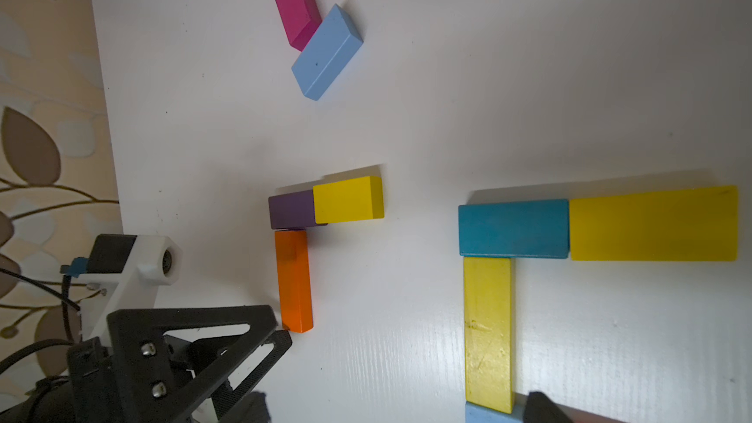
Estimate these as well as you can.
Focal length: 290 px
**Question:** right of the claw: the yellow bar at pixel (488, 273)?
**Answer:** Yes

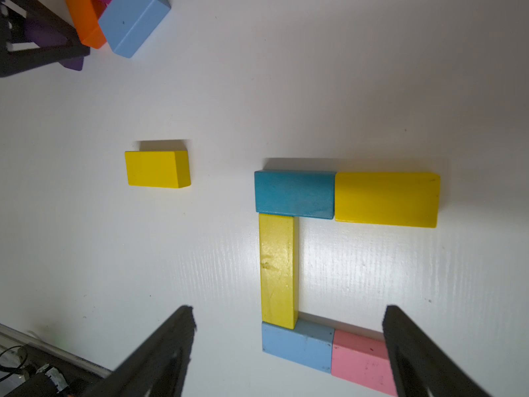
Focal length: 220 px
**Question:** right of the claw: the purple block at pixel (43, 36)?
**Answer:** No

